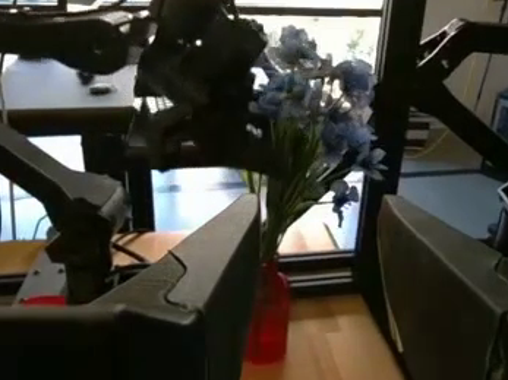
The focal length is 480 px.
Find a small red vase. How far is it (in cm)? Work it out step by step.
Pixel: (267, 342)
Opposite edges: (263, 362), (281, 273)
Apparent size = √((281 − 263)² + (362 − 273)²) = 91 px
True size ≈ 10.2 cm
Depth = focal length × true size / apparent size = 480 × 10.2 / 91 = 53.8 cm
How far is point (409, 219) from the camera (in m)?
0.090
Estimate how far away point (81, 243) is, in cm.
52.3
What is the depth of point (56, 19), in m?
0.456
